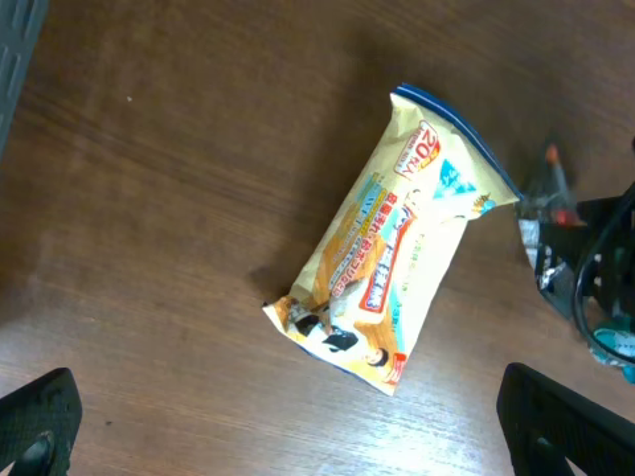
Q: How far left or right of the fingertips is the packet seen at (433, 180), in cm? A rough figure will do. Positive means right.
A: +10
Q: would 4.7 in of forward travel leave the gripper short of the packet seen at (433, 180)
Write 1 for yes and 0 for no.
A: 1
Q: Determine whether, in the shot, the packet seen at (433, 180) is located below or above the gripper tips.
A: above
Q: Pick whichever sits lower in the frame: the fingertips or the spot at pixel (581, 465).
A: the spot at pixel (581, 465)
